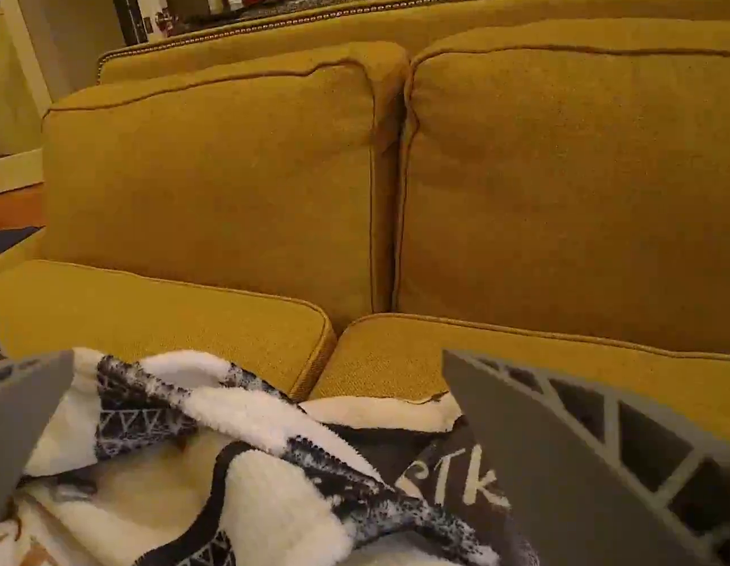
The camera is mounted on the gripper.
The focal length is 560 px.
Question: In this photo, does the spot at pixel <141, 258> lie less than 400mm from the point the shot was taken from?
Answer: No

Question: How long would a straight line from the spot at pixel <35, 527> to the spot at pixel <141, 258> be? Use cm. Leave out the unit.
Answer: 52.8

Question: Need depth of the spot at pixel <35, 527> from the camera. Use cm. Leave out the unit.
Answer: 25.5

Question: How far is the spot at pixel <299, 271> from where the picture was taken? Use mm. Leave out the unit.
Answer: 651

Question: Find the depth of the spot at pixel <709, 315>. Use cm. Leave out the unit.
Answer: 48.6

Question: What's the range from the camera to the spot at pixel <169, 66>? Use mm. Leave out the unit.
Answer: 910

